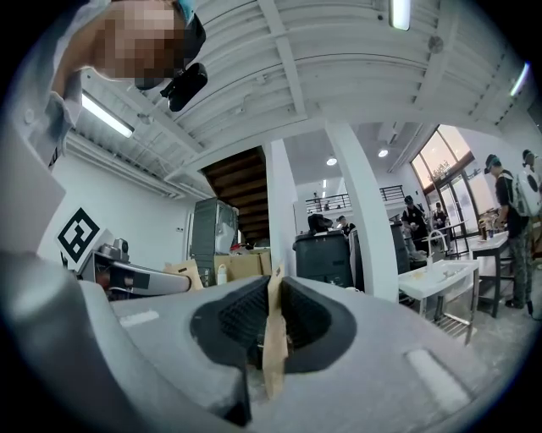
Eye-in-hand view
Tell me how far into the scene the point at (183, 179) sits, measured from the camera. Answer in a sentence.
The camera is 2.43 m from the point at (183, 179).
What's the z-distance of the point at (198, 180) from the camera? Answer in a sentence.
The camera is 2.46 m from the point at (198, 180).
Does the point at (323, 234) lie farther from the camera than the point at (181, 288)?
yes
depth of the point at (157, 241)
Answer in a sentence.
The camera is 2.28 m from the point at (157, 241).
